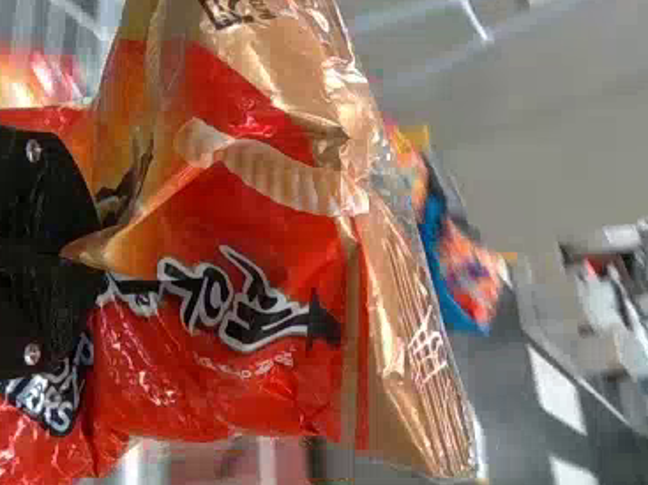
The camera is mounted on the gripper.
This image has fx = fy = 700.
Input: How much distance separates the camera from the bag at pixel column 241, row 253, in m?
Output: 0.147 m.
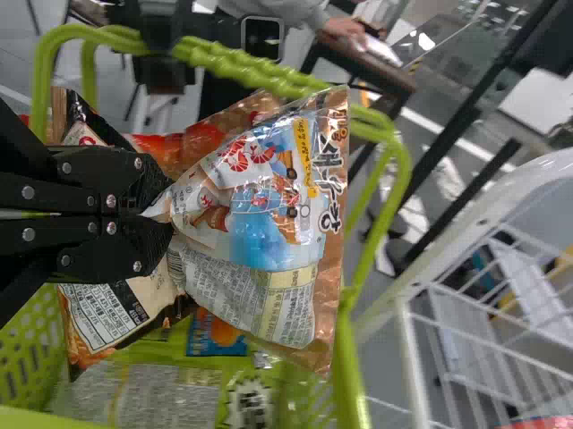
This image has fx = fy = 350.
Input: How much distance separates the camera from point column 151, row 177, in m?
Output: 0.171 m.
